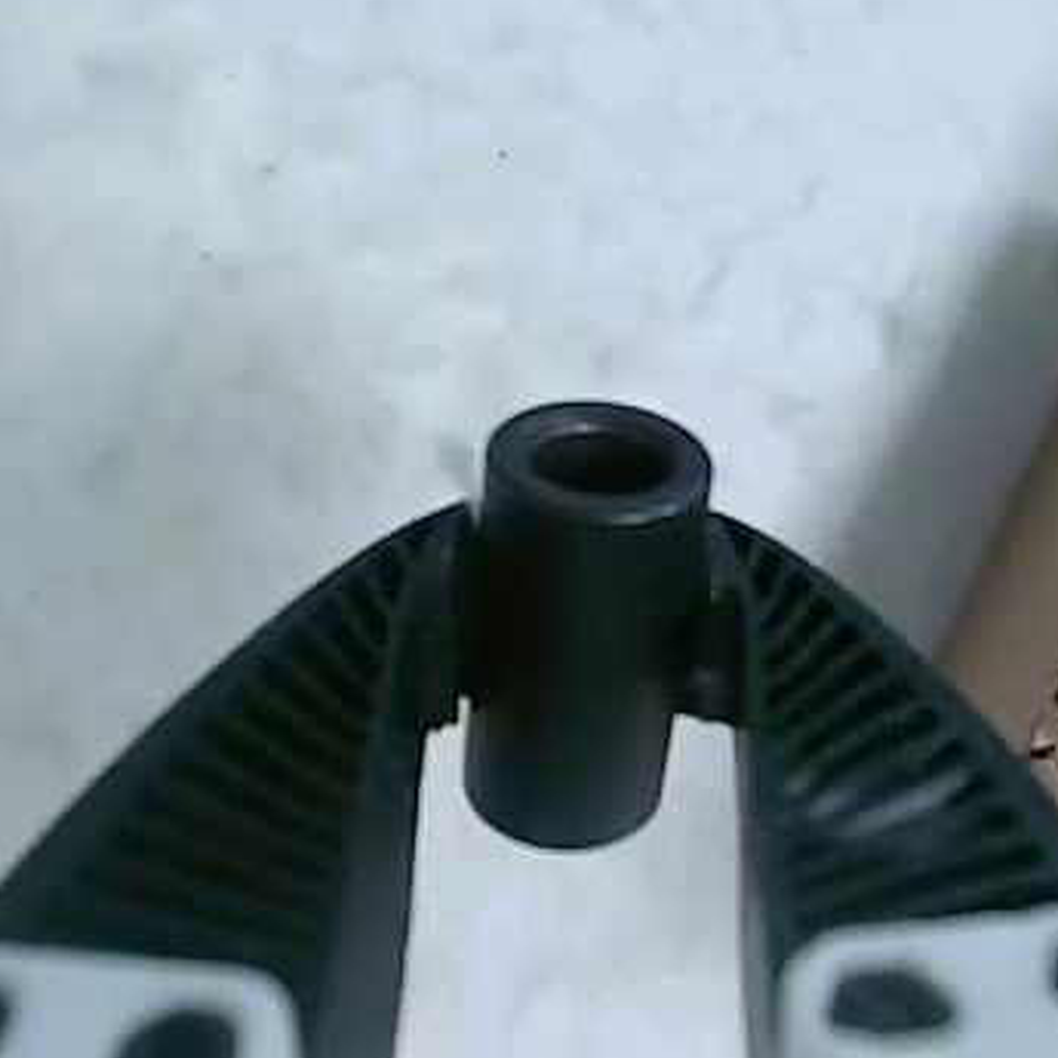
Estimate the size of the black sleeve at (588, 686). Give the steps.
Actual size: about 4.2 cm
Opposite edges: (588, 404), (588, 847)
Size in pixels = 847 - 404 = 443 px
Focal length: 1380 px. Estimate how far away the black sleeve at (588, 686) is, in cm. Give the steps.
Depth = focal length * actual size / size in pixels = 1380 * 4.2 / 443 = 13.1 cm
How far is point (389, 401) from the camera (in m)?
0.22
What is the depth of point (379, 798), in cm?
9.8
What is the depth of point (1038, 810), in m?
0.09
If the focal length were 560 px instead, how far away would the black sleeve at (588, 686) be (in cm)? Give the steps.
Depth = focal length * actual size / size in pixels = 560 * 4.2 / 443 = 5.3 cm
